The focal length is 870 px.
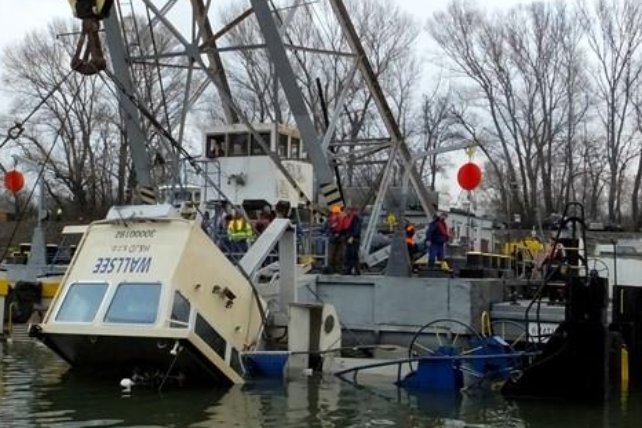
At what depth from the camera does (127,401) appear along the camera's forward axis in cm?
1355

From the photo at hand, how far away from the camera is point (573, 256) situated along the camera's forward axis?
16881 mm

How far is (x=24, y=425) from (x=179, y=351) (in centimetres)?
308

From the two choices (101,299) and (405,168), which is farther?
(405,168)

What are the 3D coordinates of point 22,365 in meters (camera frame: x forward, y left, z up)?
(17.27, 6.05, -3.08)

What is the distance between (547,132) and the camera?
217ft

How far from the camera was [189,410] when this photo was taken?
12.9 meters

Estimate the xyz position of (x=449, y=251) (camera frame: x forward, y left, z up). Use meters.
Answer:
(27.13, -3.91, -1.14)

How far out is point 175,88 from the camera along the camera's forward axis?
60451 millimetres

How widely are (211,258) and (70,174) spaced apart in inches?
2186

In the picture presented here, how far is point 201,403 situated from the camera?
531 inches

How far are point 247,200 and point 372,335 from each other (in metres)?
6.66

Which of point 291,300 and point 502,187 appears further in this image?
point 502,187

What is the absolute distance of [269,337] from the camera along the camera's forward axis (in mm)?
16879

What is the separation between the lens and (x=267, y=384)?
15.4 meters

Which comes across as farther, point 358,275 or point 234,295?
point 358,275

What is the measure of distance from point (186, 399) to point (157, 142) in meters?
13.7

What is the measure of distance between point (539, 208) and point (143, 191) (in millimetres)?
49562

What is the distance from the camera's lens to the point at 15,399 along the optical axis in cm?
1345

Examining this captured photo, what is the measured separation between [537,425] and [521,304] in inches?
252

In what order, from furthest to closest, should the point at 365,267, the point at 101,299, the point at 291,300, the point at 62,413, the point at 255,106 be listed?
the point at 255,106 → the point at 365,267 → the point at 291,300 → the point at 101,299 → the point at 62,413

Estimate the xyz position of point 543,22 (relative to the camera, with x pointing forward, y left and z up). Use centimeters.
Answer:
(6552, -1617, 1400)

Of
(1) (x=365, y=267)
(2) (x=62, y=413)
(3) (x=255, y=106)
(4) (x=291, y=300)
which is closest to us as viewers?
(2) (x=62, y=413)
